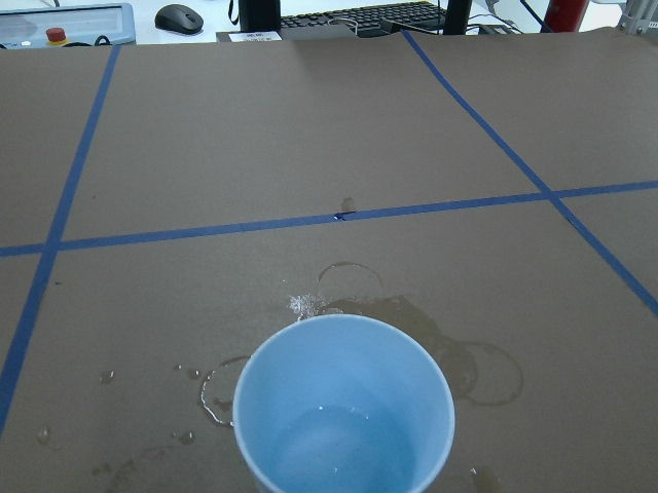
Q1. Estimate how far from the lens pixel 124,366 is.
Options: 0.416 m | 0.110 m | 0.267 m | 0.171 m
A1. 0.267 m

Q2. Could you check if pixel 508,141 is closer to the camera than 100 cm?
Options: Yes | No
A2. Yes

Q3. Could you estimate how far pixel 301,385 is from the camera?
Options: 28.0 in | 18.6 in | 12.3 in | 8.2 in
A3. 8.2 in

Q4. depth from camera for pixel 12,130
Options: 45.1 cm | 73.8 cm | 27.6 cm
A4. 45.1 cm

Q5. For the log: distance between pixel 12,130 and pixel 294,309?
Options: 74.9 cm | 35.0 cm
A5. 35.0 cm

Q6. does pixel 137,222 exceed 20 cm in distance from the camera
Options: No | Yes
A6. Yes

